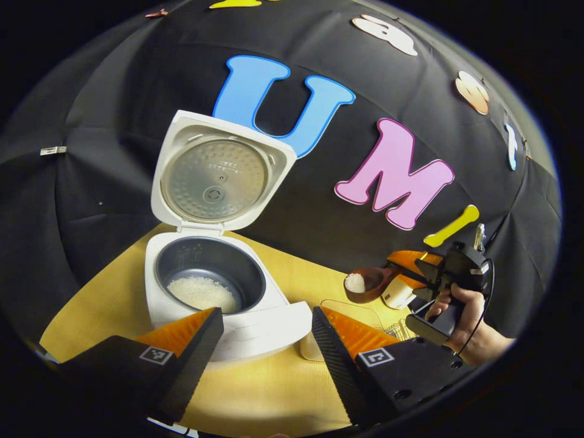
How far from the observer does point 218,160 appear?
297mm

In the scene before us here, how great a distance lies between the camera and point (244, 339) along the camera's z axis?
0.18 m

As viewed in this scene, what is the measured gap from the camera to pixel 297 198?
1.878ft

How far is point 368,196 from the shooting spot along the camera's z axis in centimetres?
55.6

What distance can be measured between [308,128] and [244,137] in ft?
0.74

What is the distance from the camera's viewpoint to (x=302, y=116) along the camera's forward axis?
42.4 cm

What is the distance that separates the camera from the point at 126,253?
0.37 meters

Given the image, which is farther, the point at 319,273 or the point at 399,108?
the point at 319,273

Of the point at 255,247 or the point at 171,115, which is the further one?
the point at 255,247

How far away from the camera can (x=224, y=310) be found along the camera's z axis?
0.35 m

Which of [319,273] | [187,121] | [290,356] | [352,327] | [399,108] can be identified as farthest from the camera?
[319,273]

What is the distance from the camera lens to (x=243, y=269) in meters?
0.39

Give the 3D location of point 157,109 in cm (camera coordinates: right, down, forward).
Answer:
(-37.3, -37.1, 37.5)

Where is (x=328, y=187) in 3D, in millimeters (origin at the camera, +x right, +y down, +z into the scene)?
(107, -102, 547)

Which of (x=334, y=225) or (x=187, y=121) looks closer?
(x=187, y=121)

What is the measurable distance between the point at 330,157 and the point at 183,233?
0.42 meters

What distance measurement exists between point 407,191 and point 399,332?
502 millimetres

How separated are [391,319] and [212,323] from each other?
0.81 meters

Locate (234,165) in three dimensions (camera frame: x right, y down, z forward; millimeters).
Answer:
(-100, -108, 321)

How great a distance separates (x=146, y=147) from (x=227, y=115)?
29.2 centimetres

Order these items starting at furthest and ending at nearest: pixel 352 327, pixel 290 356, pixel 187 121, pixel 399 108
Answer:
pixel 399 108 → pixel 290 356 → pixel 187 121 → pixel 352 327

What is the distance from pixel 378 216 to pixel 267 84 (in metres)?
0.54

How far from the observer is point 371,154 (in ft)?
1.56
